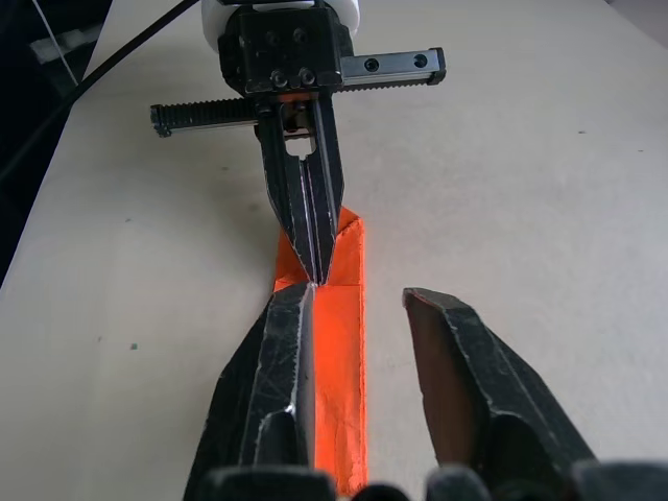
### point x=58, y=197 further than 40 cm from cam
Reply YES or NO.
NO

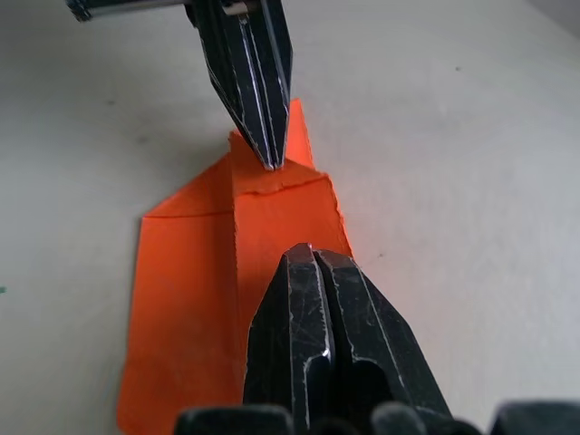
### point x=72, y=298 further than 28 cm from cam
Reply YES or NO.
NO

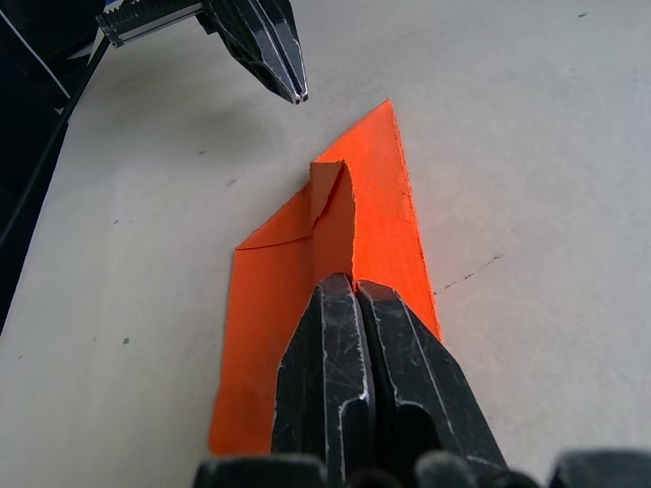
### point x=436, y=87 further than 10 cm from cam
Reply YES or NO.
YES

